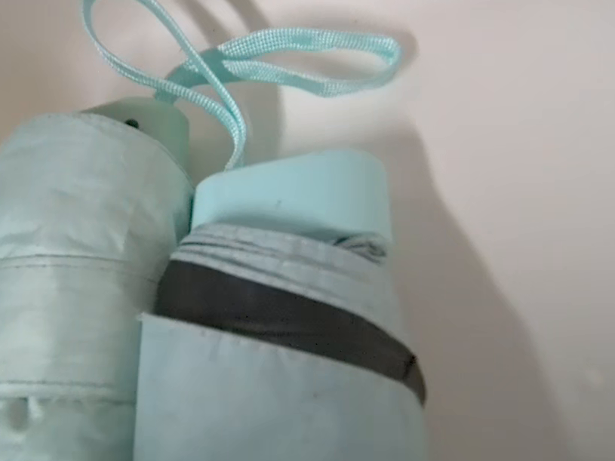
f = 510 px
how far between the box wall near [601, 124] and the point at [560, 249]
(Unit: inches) 1.2 inches
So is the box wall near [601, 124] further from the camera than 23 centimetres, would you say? nope
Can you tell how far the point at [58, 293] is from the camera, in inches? 4.0 inches
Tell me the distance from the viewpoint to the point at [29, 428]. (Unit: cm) 9.0 centimetres
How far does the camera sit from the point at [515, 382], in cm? 13.1 centimetres
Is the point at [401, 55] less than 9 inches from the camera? yep
